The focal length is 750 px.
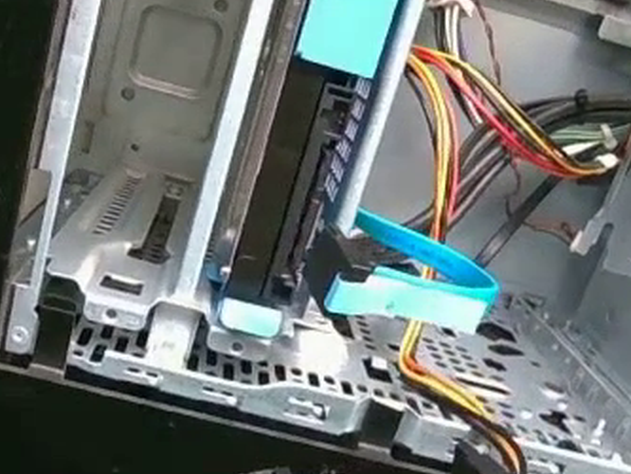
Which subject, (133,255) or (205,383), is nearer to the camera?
(205,383)

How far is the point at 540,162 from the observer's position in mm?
279

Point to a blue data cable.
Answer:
(432, 281)

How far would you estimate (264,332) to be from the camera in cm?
20.2

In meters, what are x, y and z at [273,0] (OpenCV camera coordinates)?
(-0.011, -0.061, 0.195)

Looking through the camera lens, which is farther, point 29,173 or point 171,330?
point 171,330

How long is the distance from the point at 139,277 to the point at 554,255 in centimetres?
22.6

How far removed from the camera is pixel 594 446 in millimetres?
252

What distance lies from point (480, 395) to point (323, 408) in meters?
0.079

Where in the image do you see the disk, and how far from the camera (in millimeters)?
(281,184), 202 millimeters

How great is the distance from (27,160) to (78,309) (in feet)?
0.141

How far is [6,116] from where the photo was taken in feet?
0.553

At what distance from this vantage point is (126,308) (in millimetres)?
202

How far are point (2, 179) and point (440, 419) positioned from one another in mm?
132

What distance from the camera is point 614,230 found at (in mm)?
316

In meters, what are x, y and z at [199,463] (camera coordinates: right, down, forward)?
(-0.032, 0.061, 0.200)

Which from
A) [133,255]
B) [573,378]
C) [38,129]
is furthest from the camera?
[573,378]

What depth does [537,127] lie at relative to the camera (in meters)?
0.276

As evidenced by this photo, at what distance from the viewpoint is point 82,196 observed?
0.304m
